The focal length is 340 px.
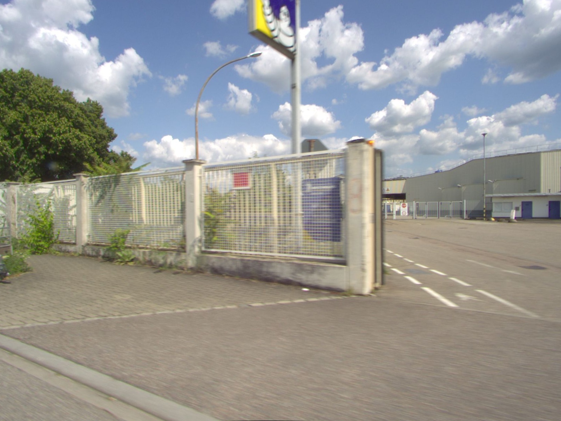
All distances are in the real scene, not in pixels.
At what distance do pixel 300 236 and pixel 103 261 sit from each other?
5.58m

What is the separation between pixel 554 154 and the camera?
167 ft

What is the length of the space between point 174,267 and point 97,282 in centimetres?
172

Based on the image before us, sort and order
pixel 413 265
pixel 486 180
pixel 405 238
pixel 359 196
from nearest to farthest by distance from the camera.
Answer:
pixel 359 196
pixel 413 265
pixel 405 238
pixel 486 180

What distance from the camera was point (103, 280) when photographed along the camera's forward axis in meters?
6.94

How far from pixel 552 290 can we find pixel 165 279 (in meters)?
7.41

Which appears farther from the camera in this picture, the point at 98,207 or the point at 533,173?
the point at 533,173

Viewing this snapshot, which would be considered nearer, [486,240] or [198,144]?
[198,144]

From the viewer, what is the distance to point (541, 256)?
1158cm

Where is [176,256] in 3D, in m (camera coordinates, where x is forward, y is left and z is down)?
(8.05, 2.47, 1.05)

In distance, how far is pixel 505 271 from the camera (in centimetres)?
876

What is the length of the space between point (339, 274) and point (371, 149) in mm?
2139

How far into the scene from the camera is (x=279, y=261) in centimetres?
659

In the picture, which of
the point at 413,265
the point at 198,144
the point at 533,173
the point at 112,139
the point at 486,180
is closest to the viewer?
the point at 413,265

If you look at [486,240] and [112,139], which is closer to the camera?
[486,240]

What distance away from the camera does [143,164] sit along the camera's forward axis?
954cm

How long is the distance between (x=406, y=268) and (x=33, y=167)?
25746mm

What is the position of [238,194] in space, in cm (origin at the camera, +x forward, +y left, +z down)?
(748, 93, -34)

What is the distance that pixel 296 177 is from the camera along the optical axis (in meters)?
7.65

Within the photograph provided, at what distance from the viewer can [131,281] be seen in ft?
22.4

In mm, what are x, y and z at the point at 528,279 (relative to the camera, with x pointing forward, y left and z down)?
(7706, -5385, 1439)

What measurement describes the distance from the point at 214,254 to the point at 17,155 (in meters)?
23.7

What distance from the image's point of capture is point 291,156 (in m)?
6.64
